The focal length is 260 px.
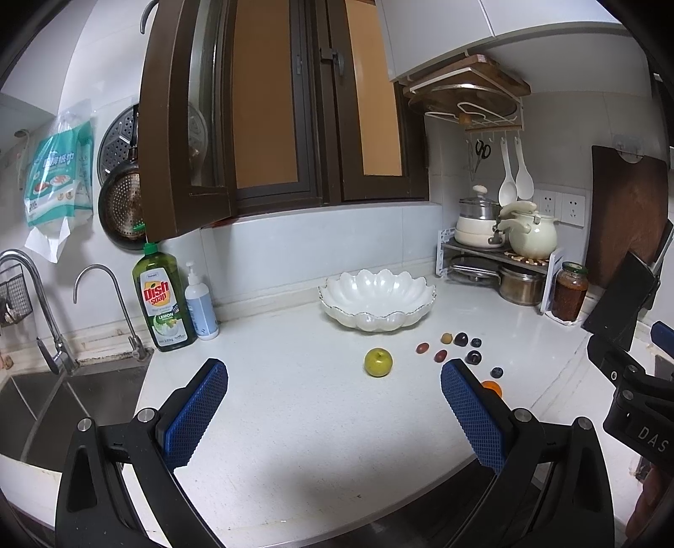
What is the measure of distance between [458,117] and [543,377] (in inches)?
27.02

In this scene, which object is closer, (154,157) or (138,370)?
(154,157)

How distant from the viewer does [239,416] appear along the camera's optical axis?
34.2 cm

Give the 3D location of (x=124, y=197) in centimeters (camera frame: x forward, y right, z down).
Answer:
(42.6, -48.3, -20.4)

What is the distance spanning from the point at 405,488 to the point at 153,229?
47.3 cm

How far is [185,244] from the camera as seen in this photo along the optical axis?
22.07 inches

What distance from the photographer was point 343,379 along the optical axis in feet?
1.38

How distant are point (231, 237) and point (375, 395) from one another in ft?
1.61

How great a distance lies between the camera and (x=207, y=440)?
0.29 meters

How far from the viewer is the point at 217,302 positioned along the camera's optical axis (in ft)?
2.10

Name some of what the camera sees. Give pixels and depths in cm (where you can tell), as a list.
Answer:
- dish soap bottle (162, 302): 47.4 cm
- pump bottle (201, 306): 52.9 cm
- white scalloped bowl (377, 299): 69.9 cm
- sink (63, 405)
- green apple (378, 361): 40.6 cm

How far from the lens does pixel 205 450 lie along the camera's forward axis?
0.27 meters

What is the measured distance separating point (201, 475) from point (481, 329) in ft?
1.97

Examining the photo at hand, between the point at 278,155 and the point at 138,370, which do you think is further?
the point at 278,155

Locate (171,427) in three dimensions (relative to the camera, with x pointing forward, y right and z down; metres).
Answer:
(0.061, -0.051, 0.045)

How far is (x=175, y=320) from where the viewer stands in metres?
0.50

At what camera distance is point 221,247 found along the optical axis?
0.60 m

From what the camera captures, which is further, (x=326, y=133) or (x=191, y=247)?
(x=326, y=133)
